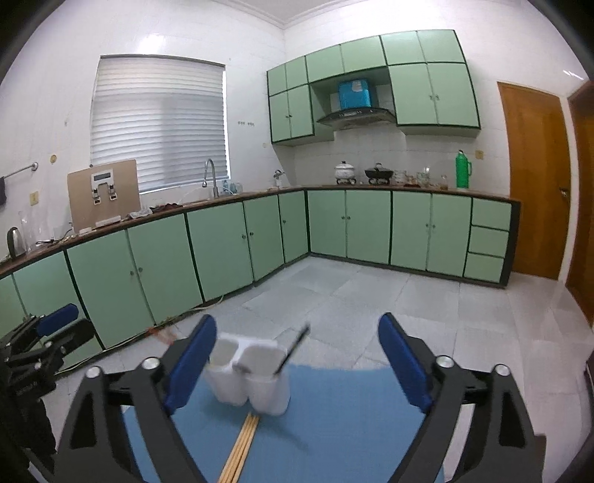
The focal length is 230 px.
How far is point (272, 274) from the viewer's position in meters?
2.199

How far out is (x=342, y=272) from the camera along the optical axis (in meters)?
2.126

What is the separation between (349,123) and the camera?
2.143m

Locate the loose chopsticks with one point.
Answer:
(241, 450)

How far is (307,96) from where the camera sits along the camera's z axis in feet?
6.869

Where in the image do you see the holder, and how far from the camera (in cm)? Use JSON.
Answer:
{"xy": [256, 379], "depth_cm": 27.9}

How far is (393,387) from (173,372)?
42.1 centimetres

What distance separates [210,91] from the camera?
1802mm

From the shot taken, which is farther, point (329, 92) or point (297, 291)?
point (329, 92)

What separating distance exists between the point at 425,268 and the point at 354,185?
1.018 meters

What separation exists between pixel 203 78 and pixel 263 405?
2629 millimetres

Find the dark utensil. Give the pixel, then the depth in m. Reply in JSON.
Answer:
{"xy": [295, 346], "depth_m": 0.251}

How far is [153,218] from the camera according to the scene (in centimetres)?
121.5

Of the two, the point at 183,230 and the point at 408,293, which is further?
the point at 408,293

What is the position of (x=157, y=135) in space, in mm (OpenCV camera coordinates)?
(-1228, -1029, 1529)

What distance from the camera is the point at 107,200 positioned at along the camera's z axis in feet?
3.561

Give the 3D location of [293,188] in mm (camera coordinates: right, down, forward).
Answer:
(-37, -648, 2259)

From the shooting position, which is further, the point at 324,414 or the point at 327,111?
the point at 327,111

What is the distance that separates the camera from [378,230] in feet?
6.660

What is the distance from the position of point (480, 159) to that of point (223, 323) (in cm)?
273.2
